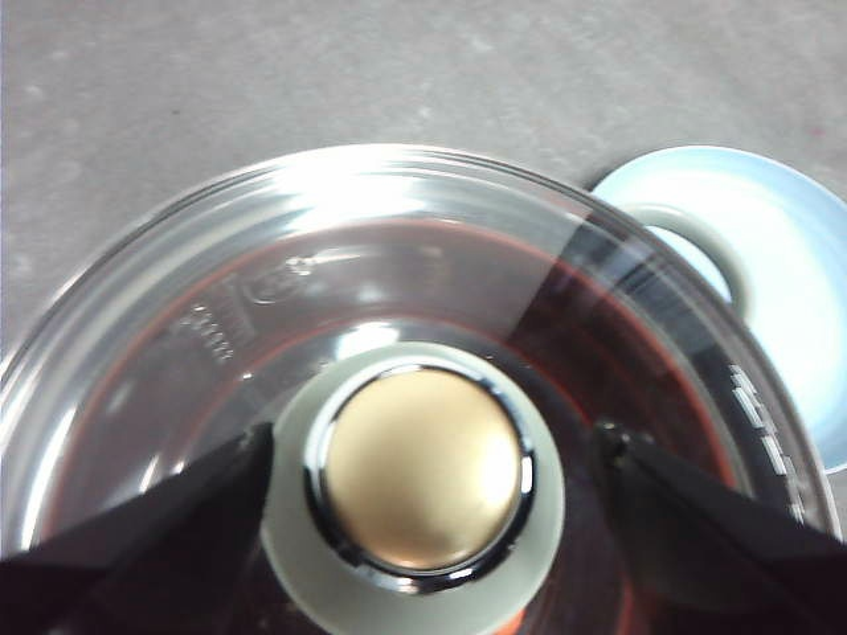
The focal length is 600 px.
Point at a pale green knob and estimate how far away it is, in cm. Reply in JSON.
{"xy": [421, 478], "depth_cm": 11.5}
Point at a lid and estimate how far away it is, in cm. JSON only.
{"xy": [397, 253], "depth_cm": 22.1}
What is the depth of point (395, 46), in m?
0.423
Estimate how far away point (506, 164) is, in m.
0.213
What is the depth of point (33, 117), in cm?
37.3
